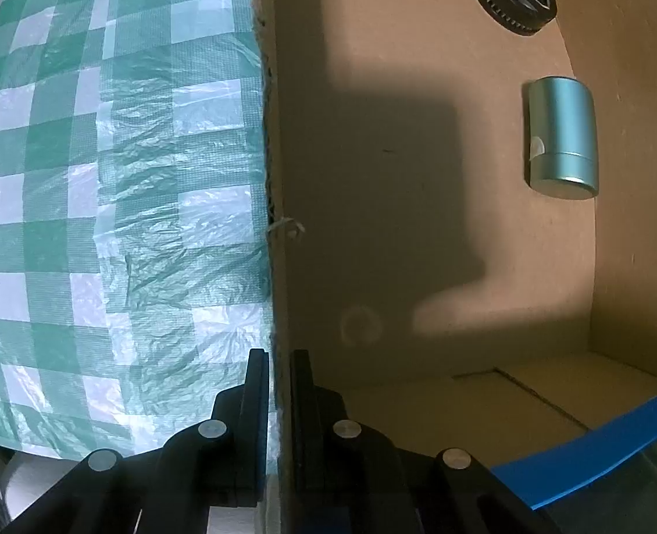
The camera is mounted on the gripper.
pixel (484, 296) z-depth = 188 millimetres
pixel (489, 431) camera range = 134 millimetres
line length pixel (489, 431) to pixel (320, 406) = 93 millimetres
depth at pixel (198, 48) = 155 millimetres
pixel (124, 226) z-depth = 158 millimetres
